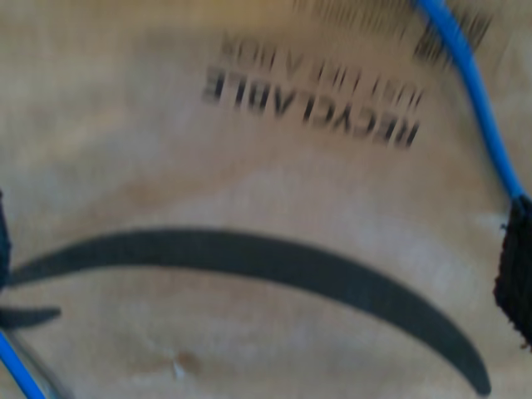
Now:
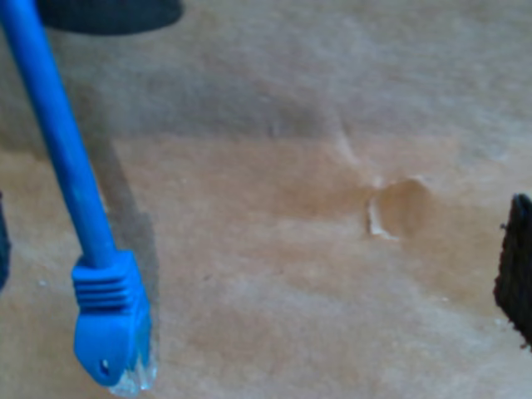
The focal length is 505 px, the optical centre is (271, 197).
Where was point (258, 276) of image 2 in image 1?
out of view
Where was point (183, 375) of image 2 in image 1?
out of view
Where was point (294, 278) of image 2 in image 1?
out of view
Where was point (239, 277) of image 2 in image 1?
out of view
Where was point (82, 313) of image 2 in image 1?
out of view
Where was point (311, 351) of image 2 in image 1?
out of view
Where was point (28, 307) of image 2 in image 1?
out of view
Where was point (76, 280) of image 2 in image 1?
out of view
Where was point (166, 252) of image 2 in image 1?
out of view
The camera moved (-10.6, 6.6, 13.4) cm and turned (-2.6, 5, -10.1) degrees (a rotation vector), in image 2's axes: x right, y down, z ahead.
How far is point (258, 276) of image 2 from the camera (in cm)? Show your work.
In image 1: out of view, so can't triangulate
Estimated depth: about 12.4 cm
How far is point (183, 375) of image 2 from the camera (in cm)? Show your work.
In image 1: out of view, so can't triangulate
Estimated depth: about 13.0 cm
